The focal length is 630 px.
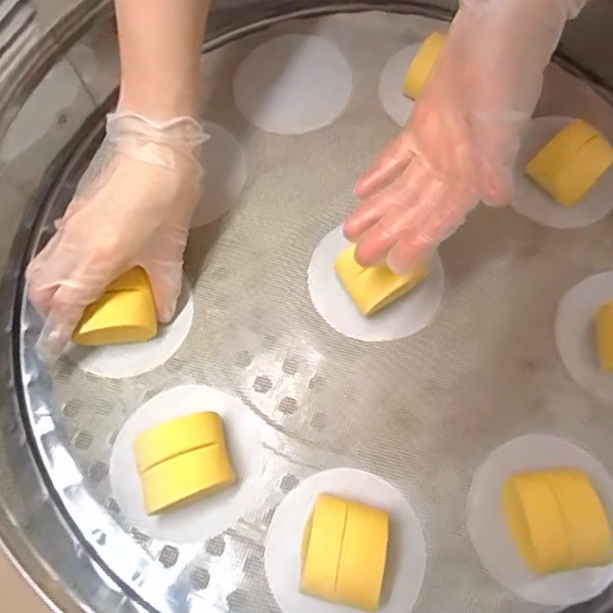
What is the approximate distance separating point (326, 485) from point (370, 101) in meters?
0.296

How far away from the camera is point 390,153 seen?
0.379 m

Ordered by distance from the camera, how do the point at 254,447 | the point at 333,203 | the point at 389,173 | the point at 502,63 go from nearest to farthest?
the point at 502,63 < the point at 389,173 < the point at 254,447 < the point at 333,203

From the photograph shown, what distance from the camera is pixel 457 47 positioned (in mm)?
325

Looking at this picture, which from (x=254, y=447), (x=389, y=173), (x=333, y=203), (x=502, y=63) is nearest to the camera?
(x=502, y=63)

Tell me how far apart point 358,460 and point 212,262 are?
17.4 cm

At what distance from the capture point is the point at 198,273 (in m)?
0.461

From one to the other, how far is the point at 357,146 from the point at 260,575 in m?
0.306

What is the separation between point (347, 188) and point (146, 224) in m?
0.157

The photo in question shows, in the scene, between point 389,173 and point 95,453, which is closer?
point 389,173

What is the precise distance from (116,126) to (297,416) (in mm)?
223

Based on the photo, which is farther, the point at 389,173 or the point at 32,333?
the point at 32,333

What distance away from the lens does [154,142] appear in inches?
15.25

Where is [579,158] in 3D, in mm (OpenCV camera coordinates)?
(200, -110, 438)

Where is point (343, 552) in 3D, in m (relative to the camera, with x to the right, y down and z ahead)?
(0.023, 0.136, 0.367)

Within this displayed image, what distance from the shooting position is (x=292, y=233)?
0.466 meters

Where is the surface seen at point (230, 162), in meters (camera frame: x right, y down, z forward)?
(-0.058, -0.117, 0.490)

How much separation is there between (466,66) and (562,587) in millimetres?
309

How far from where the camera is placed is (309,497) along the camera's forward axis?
41.2cm

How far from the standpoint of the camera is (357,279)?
16.43 inches

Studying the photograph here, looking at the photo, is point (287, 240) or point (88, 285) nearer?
point (88, 285)

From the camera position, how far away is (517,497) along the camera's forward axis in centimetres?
37.7

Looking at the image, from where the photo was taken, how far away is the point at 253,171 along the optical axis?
0.481m
